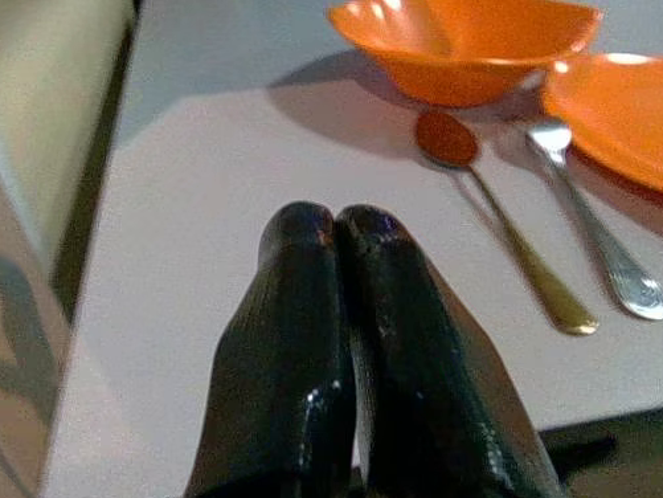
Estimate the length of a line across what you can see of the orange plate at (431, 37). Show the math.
Real size ≈ 17.0 cm
Edge pixels: (329, 17), (552, 62)
Size in pixels = sqrt((552 - 329)^2 + (62 - 17)^2) = 227 px
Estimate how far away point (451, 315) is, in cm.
6.8
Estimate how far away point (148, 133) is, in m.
0.406
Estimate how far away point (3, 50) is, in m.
0.349
